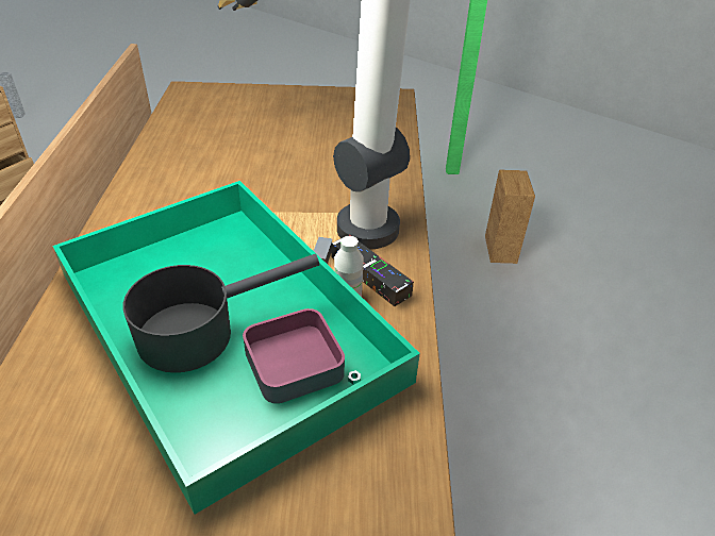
**Question:** Check: the box at column 381, row 275 nearer than 2 metres to camera?
**Answer:** Yep

**Question:** Check: the tray at column 294, row 355 nearer than 2 metres to camera?
**Answer:** Yep

**Question:** Check: the spot at pixel column 560, row 384 nearer than 4 metres to camera?
**Answer:** Yep

**Question:** Check: the bottle at column 350, row 264 nearer than 0.6 metres to camera?
**Answer:** Nope

**Question:** Check: the pot at column 188, row 308 nearer than 3 metres to camera?
**Answer:** Yep

**Question:** Check: the spot at pixel column 175, row 439 nearer than 1.7 metres to camera?
**Answer:** Yep

**Question:** does the spot at pixel column 255, row 264 sit further than 2 metres away from the lens
**Answer:** Nope

**Question:** Measure how far the pot at column 188, row 308 and the spot at pixel column 560, row 384 are from each other.
**Answer:** A straight line from the pot at column 188, row 308 to the spot at pixel column 560, row 384 would be 1.429 metres long.

